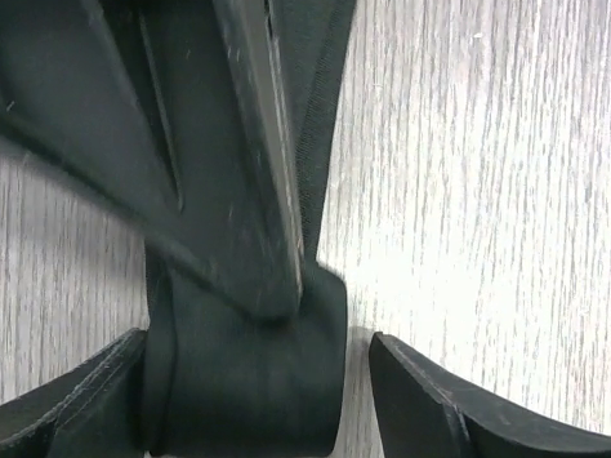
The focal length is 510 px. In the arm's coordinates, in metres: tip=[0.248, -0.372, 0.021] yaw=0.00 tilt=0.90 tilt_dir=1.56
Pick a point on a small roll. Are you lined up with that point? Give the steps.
Small roll: at (249, 390)
Where the gripper would land if it went straight down: (264, 344)
Offset right in the picture ~ -0.004 m
Offset up in the picture ~ -0.011 m
Picture right, in the arm's axes = (cos(yaw), sin(yaw)) = (cos(0.00), sin(0.00)) = (1.000, 0.000)
Picture up, in the arm's axes = (-sin(yaw), cos(yaw)) = (0.000, 1.000)
Move = offset right * picture right + offset up * picture up = -0.004 * (1.000, 0.000) + (-0.011) * (0.000, 1.000) = (-0.004, -0.011) m
Goal = tip + move = (0.248, -0.372) + (-0.004, -0.011) = (0.244, -0.383) m
Distance to move = sqrt((-0.004)**2 + (-0.011)**2) = 0.012 m
Lined up (within 0.02 m)? 0.012 < 0.02, so yes
